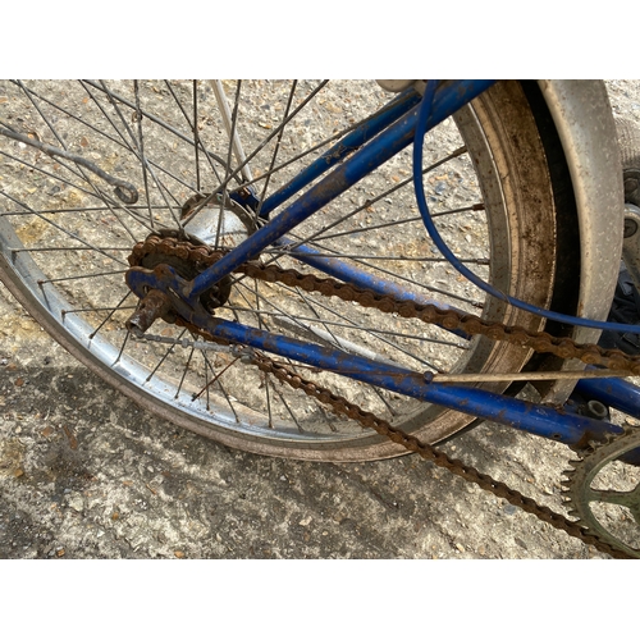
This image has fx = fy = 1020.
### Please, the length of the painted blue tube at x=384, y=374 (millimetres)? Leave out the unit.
375

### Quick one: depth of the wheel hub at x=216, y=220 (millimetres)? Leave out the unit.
800

